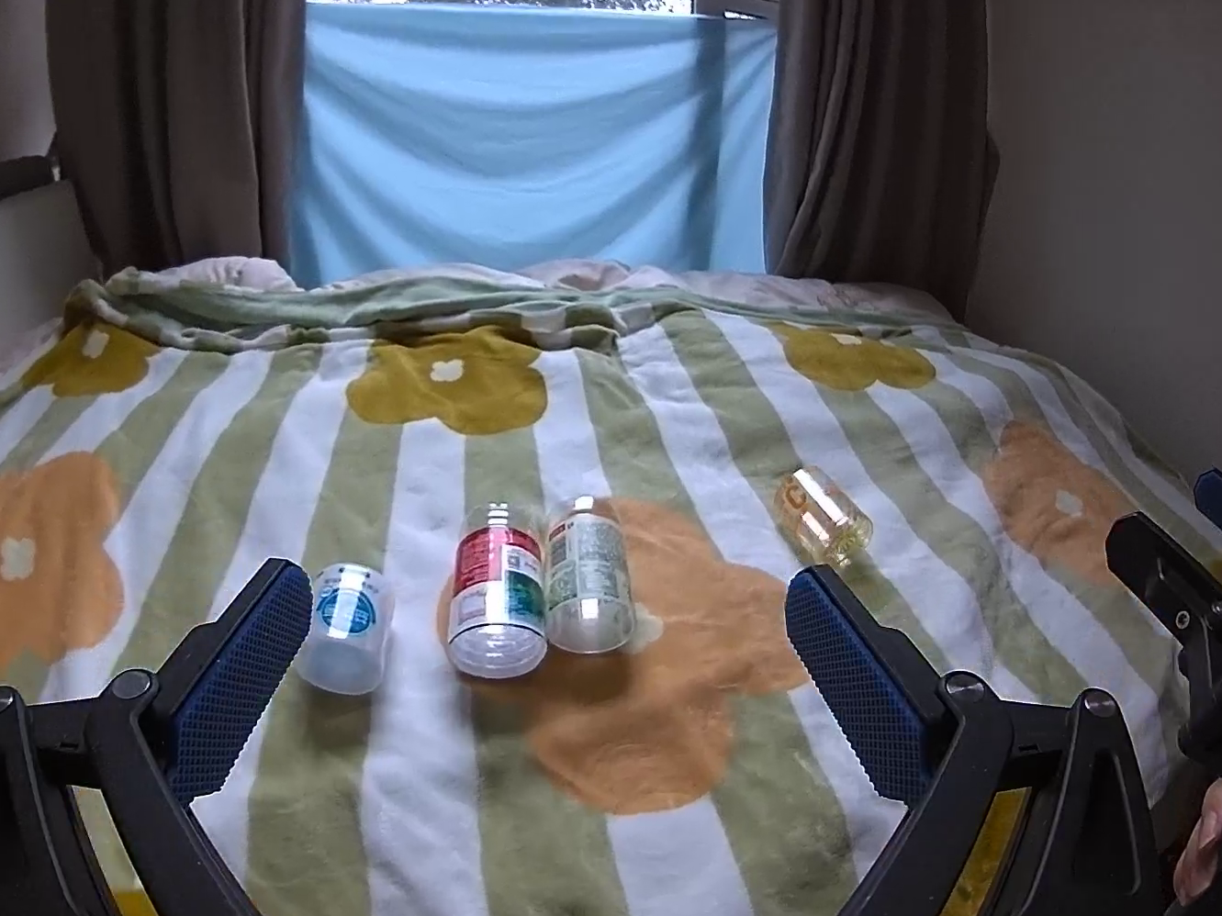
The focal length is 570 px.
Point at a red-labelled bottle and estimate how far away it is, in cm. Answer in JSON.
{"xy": [497, 591], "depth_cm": 34.5}
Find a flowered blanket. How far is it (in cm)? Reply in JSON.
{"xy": [644, 761], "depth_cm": 29.3}
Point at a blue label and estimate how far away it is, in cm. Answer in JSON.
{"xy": [356, 625], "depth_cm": 31.5}
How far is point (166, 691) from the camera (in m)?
0.067
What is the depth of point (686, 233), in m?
1.251
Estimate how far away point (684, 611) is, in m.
0.397
